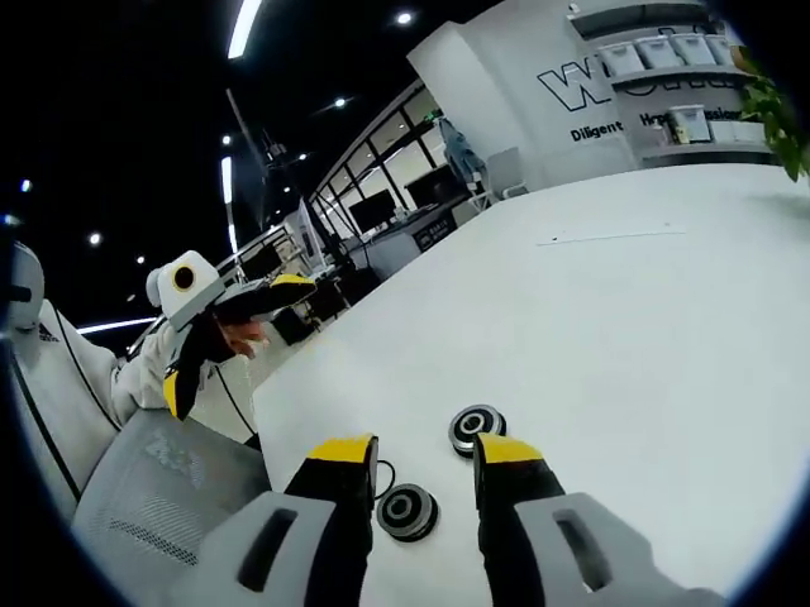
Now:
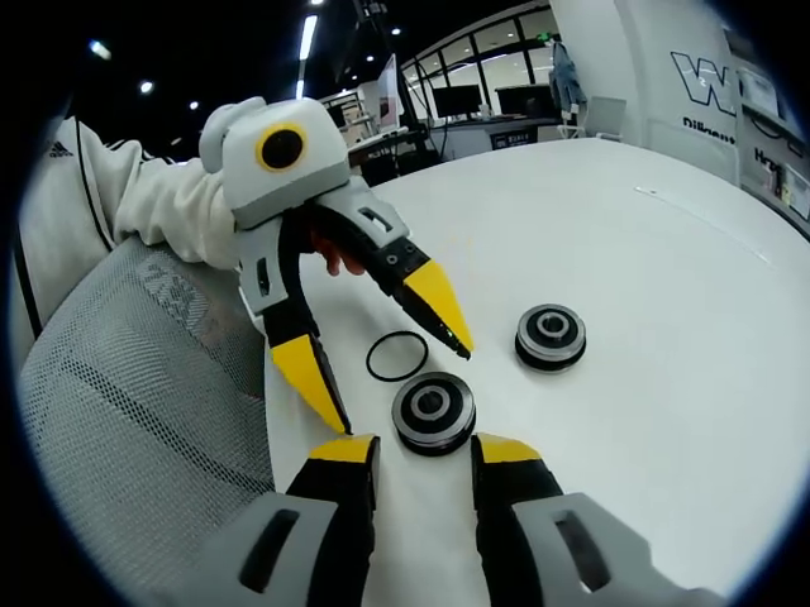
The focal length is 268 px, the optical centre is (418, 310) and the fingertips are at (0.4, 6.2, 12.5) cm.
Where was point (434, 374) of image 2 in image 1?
[399, 487]
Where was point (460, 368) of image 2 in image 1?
[419, 476]
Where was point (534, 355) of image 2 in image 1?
[466, 451]
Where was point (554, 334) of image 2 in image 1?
[475, 430]
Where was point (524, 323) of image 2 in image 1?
[452, 430]
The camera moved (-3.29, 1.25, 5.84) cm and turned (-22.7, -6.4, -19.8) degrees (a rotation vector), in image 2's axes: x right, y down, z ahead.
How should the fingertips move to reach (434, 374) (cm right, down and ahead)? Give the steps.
In image 1: (399, 487)
Lens distortion: too large to triangulate
Estimated depth ≈ 13.9 cm
Right of the camera = (x − centre x) × depth / focal length = (434 − 418) × 13.9 / 268 = 0.8 cm
Down from the camera = (y − centre y) × depth / focal length = (374 − 310) × 13.9 / 268 = 3.3 cm
From the fingertips = (right, down, depth) − fingertips = (0.8, 3.3, 13.9) − (0.4, 6.2, 12.5) = (0.4, -2.9, 1.4) cm
If I closed now, would that point be between the fingertips? no
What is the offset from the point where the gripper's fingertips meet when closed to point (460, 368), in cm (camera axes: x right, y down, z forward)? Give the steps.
In image 1: (419, 476)
Lens distortion: too large to triangulate
Estimated depth ≈ 15.8 cm
Right of the camera = (x − centre x) × depth / focal length = (460 − 418) × 15.8 / 268 = 2.5 cm
Down from the camera = (y − centre y) × depth / focal length = (368 − 310) × 15.8 / 268 = 3.4 cm
From the fingertips = (right, down, depth) − fingertips = (2.5, 3.4, 15.8) − (0.4, 6.2, 12.5) = (2.1, -2.8, 3.3) cm
If I closed now, would that point be between the fingertips? no
